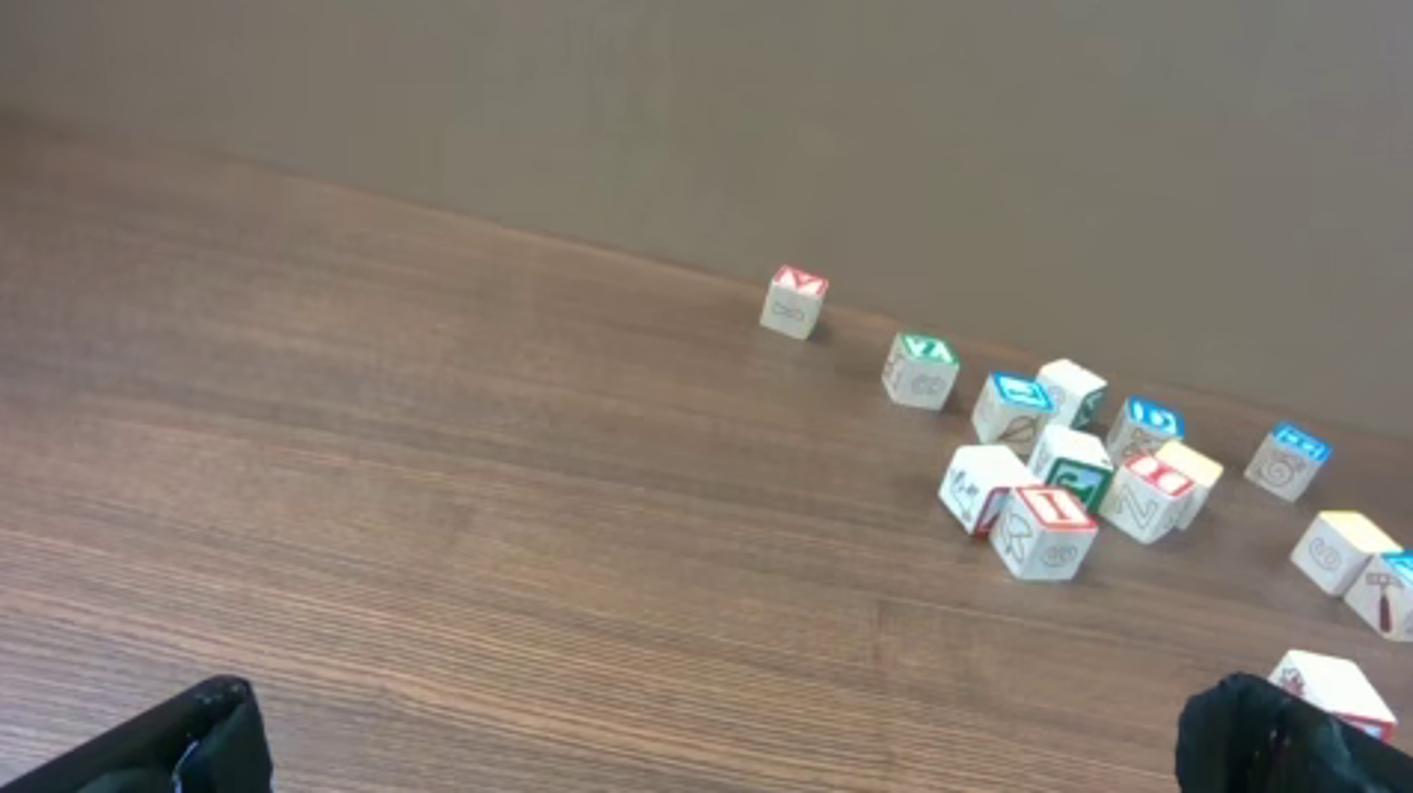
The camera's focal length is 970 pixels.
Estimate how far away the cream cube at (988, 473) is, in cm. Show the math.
True size ~ 3.9 cm
Edges: (952, 513), (1008, 452)
Size in the image = sqrt((1008 - 952)**2 + (513 - 452)**2) = 83 px
Distance = focal length * true size / size in the image = 970 * 3.9 / 83 = 45.6 cm
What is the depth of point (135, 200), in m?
0.530
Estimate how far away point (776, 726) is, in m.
0.322
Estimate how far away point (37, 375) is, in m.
0.386
